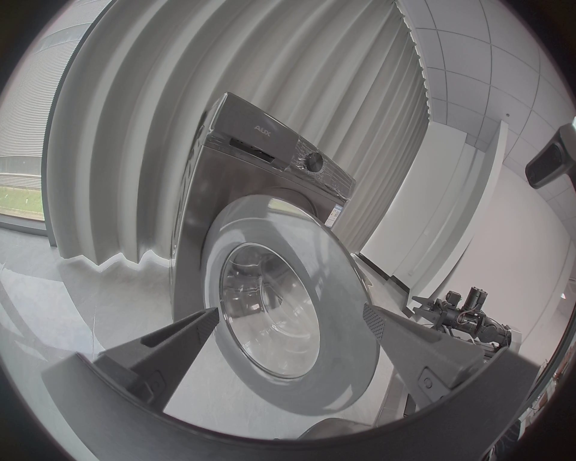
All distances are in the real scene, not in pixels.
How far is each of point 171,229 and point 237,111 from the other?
2.228ft

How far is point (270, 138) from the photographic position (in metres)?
0.336

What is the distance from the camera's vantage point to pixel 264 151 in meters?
0.340

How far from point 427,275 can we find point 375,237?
1.109m

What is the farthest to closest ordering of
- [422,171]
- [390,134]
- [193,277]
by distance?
[422,171]
[390,134]
[193,277]

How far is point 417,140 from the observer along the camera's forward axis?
169.9cm

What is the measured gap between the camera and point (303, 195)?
1.643 ft

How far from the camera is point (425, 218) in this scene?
2.009 m

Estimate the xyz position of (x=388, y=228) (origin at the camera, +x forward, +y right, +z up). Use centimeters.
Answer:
(241.1, 175.2, 3.2)

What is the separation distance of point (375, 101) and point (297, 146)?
1.188 m

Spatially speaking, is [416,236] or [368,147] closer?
[368,147]

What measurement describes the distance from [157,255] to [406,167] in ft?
10.044

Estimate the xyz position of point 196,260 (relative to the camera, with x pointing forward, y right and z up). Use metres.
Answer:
(0.411, -0.265, -0.086)

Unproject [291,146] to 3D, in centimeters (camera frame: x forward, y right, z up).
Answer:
(37.8, 1.1, 21.8)

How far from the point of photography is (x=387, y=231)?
2.424 m

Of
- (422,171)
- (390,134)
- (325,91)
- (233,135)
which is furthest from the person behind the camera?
(422,171)

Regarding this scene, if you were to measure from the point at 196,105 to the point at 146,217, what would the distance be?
557mm

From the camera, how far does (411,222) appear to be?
2166 millimetres

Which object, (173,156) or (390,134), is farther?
(390,134)

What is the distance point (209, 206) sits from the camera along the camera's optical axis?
1.172 feet

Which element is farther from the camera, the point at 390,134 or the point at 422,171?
the point at 422,171

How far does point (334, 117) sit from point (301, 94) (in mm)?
338

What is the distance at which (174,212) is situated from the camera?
0.643m
